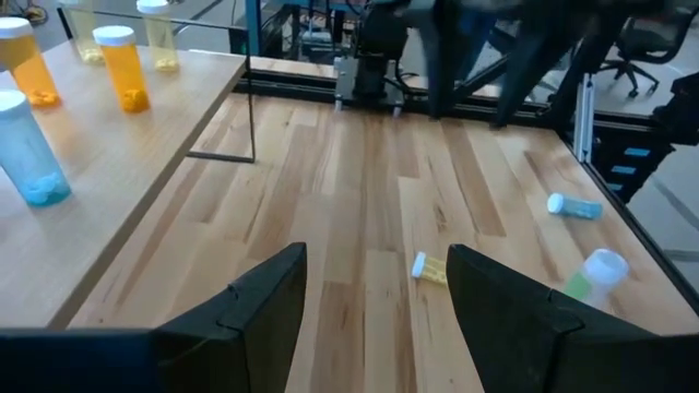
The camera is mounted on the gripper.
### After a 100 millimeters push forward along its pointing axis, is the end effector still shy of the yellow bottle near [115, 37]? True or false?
True.

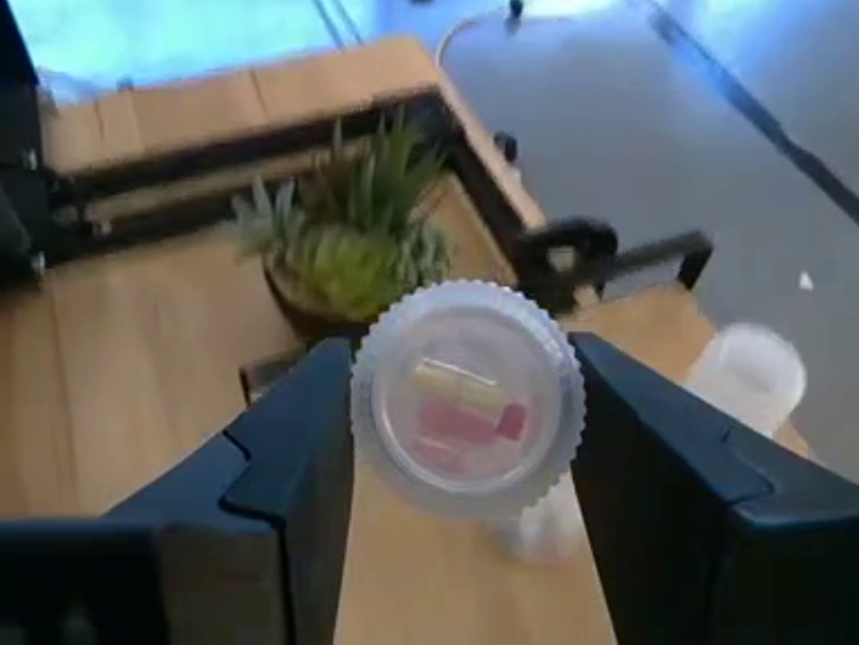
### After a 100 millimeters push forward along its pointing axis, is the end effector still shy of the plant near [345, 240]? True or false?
True.

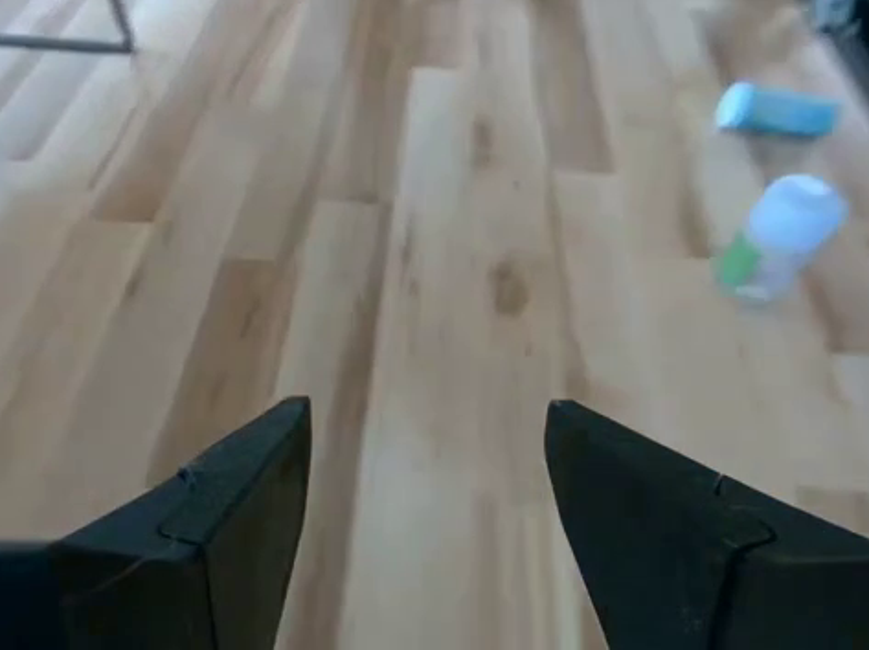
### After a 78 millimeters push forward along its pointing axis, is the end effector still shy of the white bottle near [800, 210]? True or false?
True.

